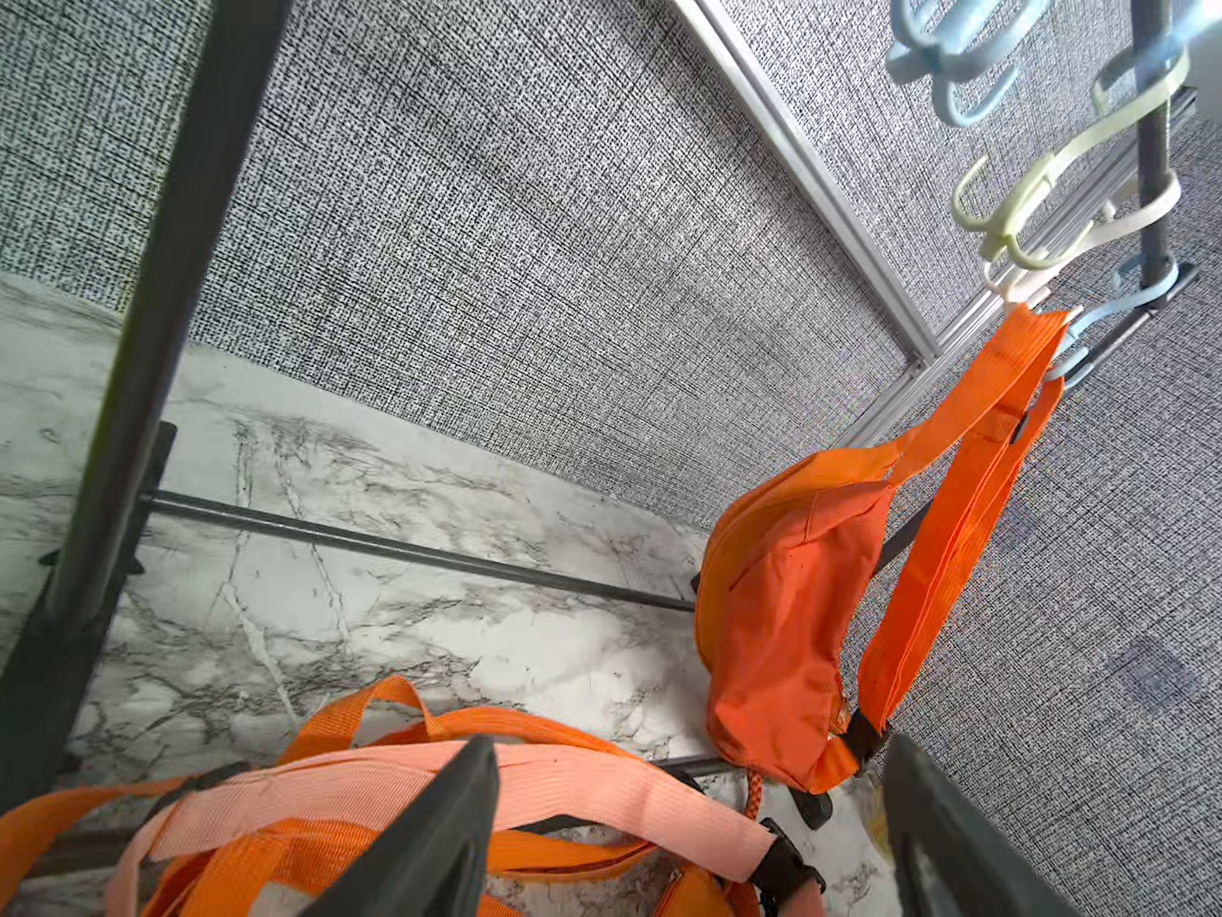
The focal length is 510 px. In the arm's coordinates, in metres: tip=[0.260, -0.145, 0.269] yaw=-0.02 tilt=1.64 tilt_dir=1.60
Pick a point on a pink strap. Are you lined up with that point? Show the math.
Pink strap: at (567, 785)
Spot straight below the gripper: below the image
Gap right in the image ≈ 0.076 m
Gap up in the image ≈ 0.155 m
Image right, in the arm's axes = (cos(yaw), sin(yaw)) = (cos(-0.02), sin(-0.02)) = (1.000, -0.020)
Image up, in the arm's axes = (-sin(yaw), cos(yaw)) = (0.020, 1.000)
Move = gap right * image right + gap up * image up = 0.076 * (1.000, -0.020) + 0.155 * (0.020, 1.000) = (0.079, 0.153) m
Target = tip + move = (0.260, -0.145) + (0.079, 0.153) = (0.339, 0.008) m
Length of the move = sqrt(0.079^2 + 0.153^2) = 0.172 m
Lined up (within 0.02 m)? 0.172 >= 0.02, so no
